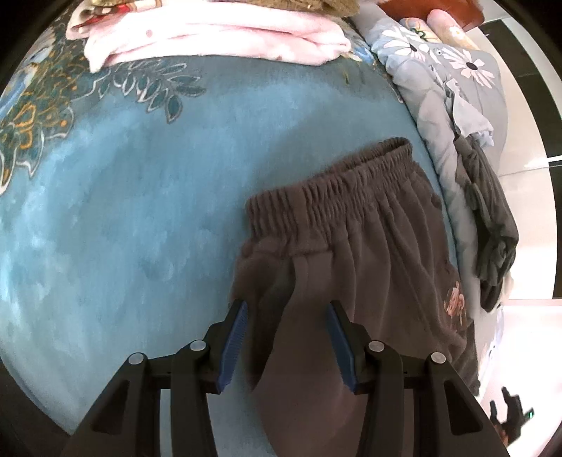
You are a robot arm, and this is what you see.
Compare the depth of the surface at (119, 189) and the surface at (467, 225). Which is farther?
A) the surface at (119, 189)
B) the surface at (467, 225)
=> B)
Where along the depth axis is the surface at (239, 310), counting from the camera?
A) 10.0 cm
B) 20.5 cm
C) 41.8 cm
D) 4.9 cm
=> A)
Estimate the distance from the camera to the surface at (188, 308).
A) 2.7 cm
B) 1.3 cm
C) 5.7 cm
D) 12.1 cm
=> D)
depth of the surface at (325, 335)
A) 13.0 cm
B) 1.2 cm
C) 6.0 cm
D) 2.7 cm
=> A)
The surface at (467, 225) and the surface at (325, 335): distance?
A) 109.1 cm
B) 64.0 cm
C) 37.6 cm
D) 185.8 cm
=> C)
